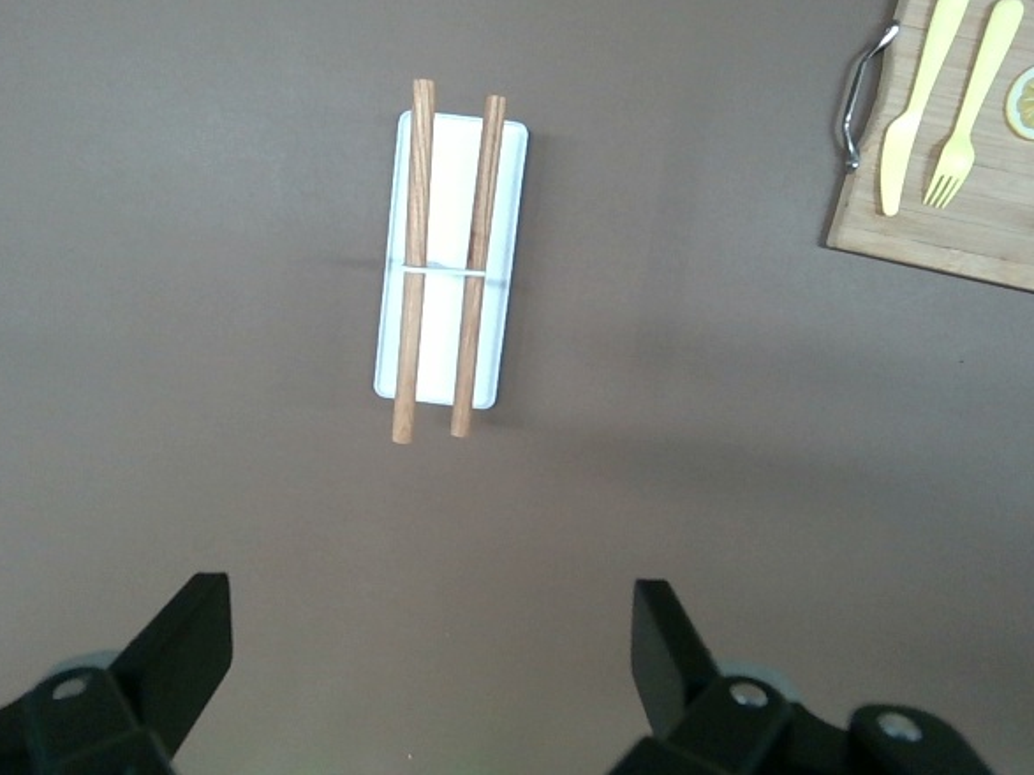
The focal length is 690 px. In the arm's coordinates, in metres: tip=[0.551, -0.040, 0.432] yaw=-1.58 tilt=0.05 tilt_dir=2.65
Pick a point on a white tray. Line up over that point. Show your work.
White tray: at (457, 140)
Going straight down, the gripper lands at: (473, 380)
Error right in the picture ≈ -0.011 m
Error up in the picture ≈ 0.183 m
Picture right, in the arm's axes = (cos(yaw), sin(yaw)) = (cos(-1.58), sin(-1.58)) = (-0.009, -1.000)
Picture up, in the arm's axes = (-sin(yaw), cos(yaw)) = (1.000, -0.009)
Move = error right × picture right + error up × picture up = -0.011 × (-0.009, -1.000) + 0.183 × (1.000, -0.009) = (0.183, 0.009) m
New position = tip + move = (0.551, -0.040) + (0.183, 0.009) = (0.734, -0.031) m
Length of the move = √(0.183² + 0.009²) = 0.183 m
Lined up before moving (within 0.02 m)? 0.183 ≥ 0.02, so no
